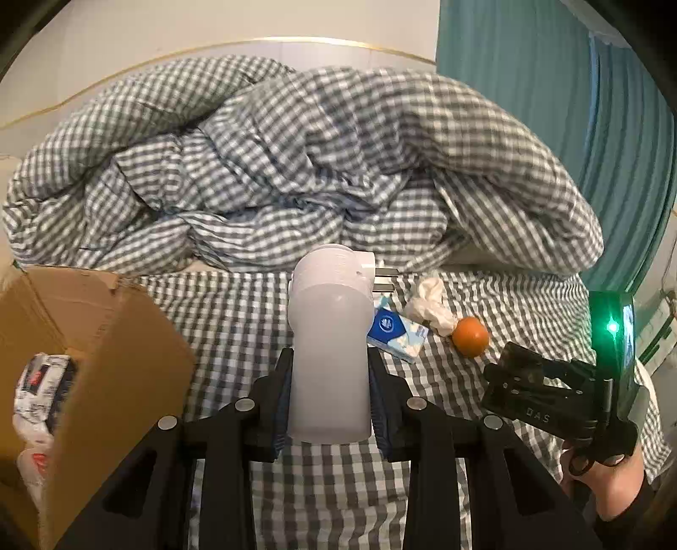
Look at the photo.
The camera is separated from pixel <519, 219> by 0.293 m.
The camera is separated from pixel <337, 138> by 0.310 m.
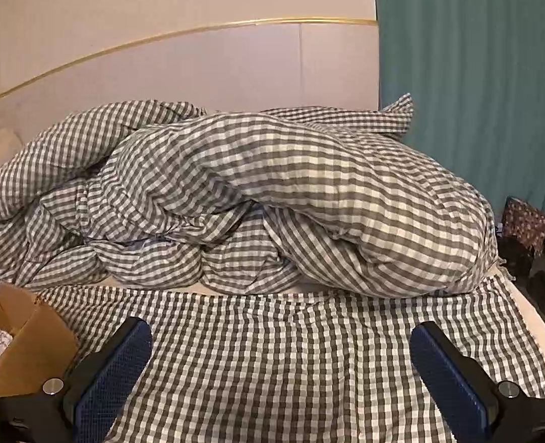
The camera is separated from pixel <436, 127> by 1.347 m.
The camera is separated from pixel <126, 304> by 0.584 m.
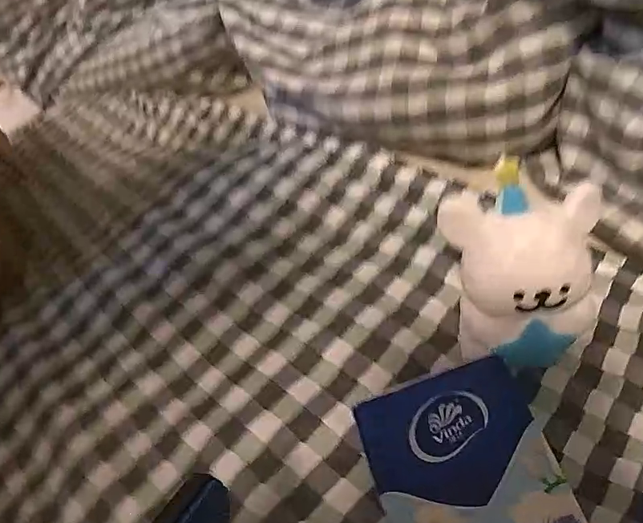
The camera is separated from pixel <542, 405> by 0.154 m.
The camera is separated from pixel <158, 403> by 0.187 m.
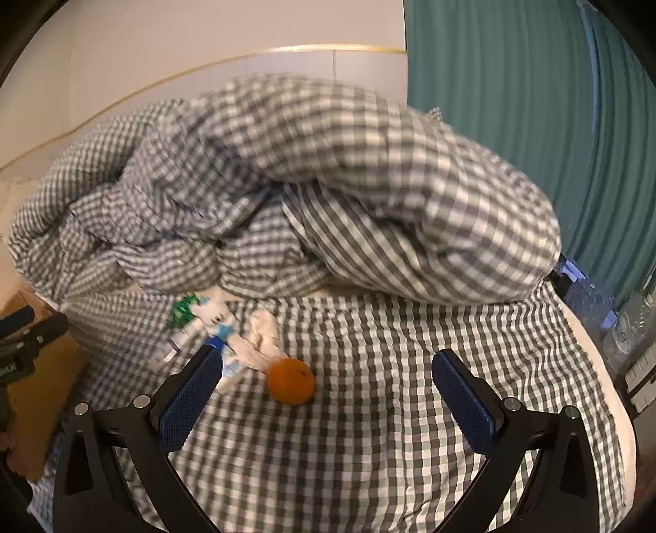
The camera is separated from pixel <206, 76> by 0.825 m.
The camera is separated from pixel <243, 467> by 0.199 m.
